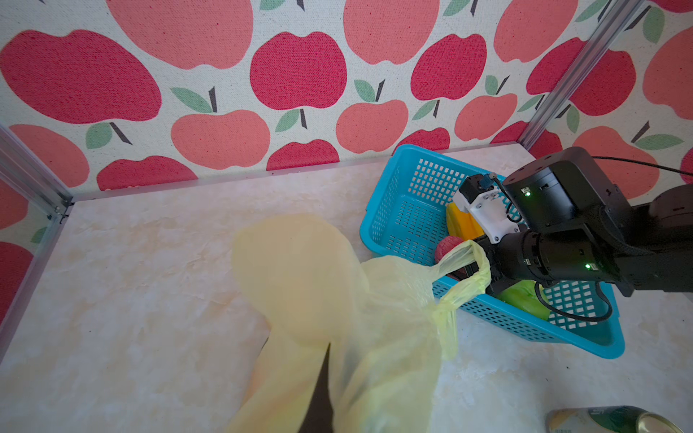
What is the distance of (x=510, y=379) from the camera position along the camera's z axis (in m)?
0.357

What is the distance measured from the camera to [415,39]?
0.483 meters

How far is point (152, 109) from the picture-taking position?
1.425 ft

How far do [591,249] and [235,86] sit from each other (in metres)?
0.543

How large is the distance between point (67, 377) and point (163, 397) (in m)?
0.127

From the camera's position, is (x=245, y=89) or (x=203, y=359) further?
(x=245, y=89)

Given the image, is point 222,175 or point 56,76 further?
point 222,175

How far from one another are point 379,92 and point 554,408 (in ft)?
1.918

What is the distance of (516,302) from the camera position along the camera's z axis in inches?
14.23

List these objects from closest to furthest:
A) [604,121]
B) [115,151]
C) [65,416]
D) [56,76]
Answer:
[65,416], [56,76], [115,151], [604,121]

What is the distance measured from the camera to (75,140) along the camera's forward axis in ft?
1.423

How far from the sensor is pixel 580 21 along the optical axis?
54.6 centimetres

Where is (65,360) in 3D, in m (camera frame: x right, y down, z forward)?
(-0.365, 0.185, 0.320)

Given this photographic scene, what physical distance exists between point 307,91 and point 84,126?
0.395 meters

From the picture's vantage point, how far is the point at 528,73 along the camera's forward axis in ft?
2.007

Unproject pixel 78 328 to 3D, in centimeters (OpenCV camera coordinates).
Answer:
(-37.4, 15.5, 34.3)

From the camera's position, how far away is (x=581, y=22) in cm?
54.7

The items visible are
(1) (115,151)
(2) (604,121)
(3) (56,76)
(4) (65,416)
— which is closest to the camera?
(4) (65,416)

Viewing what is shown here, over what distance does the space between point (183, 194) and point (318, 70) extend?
362 mm

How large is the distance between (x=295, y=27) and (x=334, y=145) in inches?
9.55

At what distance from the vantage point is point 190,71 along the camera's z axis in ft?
1.347

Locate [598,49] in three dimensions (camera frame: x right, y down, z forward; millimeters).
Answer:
(608, -360, 573)
